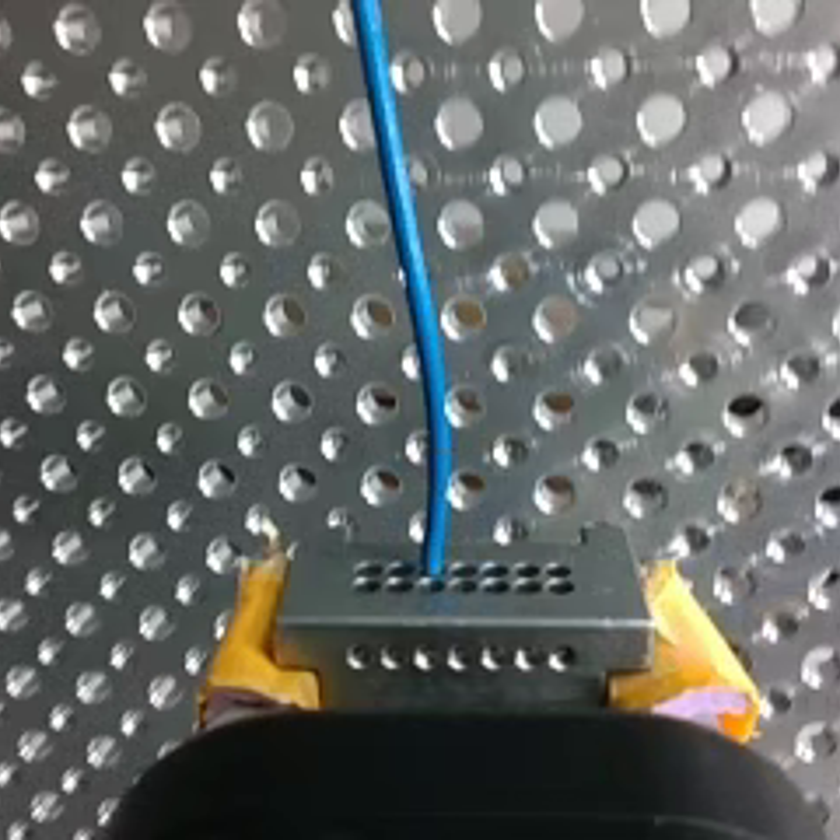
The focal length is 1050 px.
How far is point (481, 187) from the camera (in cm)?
21.7
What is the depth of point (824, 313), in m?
0.214
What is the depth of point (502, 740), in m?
0.082
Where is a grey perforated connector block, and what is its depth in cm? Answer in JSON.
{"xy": [509, 635], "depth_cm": 11.2}
